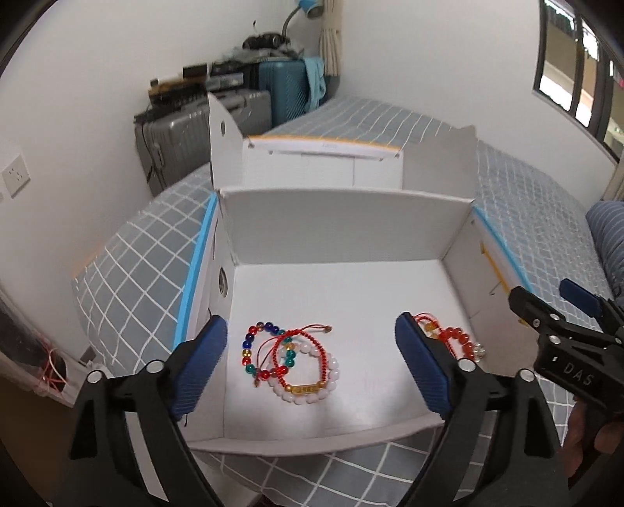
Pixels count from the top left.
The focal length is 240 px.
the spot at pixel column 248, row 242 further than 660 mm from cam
No

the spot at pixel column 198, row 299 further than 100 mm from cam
Yes

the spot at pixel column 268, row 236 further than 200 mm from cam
Yes

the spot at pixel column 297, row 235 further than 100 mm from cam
Yes

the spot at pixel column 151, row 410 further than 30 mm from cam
Yes

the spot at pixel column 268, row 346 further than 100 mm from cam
Yes

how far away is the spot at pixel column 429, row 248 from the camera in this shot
About 332 mm

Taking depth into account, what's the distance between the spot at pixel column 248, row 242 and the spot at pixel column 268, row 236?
About 28 mm

